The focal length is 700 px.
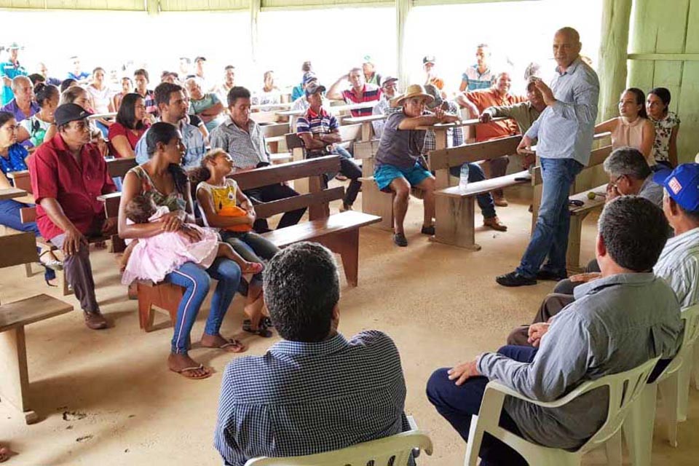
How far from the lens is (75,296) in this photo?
14.2ft

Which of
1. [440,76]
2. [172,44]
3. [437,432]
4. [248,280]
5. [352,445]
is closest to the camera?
[352,445]

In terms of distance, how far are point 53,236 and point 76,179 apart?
1.17 ft

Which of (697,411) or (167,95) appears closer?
(697,411)

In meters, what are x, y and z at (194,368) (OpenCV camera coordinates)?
(-0.75, 0.66, 3.39)

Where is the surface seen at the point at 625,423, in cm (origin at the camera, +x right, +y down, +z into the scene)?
(95, 66, 242)

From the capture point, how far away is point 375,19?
10.1 metres

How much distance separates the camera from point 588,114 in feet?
14.1

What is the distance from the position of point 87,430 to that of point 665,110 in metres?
4.62

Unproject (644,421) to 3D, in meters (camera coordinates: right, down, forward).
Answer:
(1.02, 0.65, 2.42)

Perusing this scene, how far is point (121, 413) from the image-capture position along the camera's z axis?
3.05 meters

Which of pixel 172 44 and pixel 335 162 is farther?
pixel 172 44

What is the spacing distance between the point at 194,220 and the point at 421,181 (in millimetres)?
2547

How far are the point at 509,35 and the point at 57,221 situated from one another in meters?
6.16

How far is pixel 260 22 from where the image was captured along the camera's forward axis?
443 inches

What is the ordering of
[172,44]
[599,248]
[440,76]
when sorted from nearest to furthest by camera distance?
[599,248] → [440,76] → [172,44]

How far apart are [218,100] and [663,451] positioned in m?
4.98

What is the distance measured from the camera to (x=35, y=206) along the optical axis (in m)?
4.51

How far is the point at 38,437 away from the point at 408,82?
696 cm

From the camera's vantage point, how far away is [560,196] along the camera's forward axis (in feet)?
14.5

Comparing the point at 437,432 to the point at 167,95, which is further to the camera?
the point at 167,95

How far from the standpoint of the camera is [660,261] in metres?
2.57

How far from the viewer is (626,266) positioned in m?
1.94
